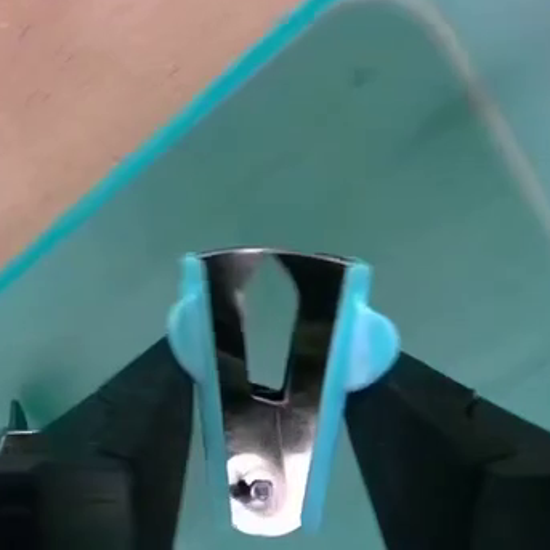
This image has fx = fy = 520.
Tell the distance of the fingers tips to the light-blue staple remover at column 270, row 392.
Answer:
The gap is 0.029 meters.
